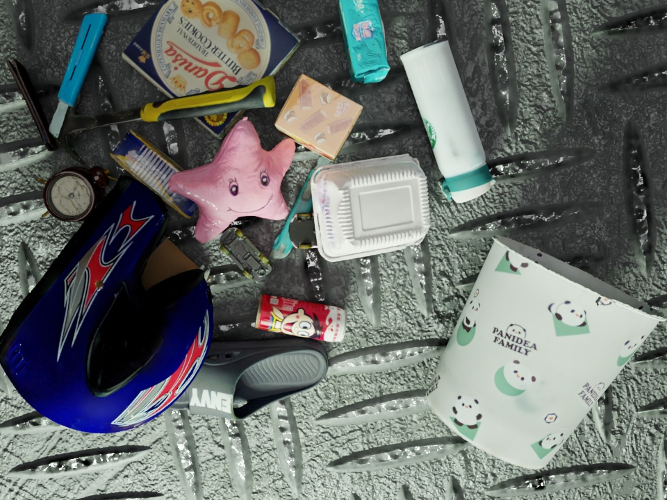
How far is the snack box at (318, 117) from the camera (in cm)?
88.4
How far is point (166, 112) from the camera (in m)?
0.851
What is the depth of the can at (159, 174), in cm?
92.0
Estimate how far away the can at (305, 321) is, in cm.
95.8
